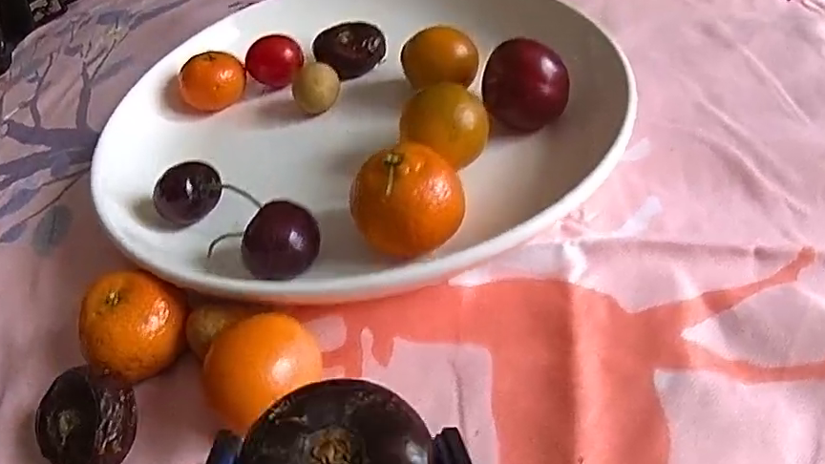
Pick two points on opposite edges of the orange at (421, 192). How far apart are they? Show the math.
True size ≈ 4.0 cm
Edges: (356, 225), (457, 174)
Size in the image = √((457 - 356)² + (225 - 174)²) = 113 px
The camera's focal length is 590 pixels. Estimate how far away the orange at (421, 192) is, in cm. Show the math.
Depth = focal length × true size / size in the image = 590 × 4.0 / 113 = 20.9 cm
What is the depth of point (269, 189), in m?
0.26
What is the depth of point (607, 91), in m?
0.23
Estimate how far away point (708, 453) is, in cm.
15.0
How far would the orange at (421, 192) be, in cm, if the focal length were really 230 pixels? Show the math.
Depth = focal length × true size / size in the image = 230 × 4.0 / 113 = 8.1 cm
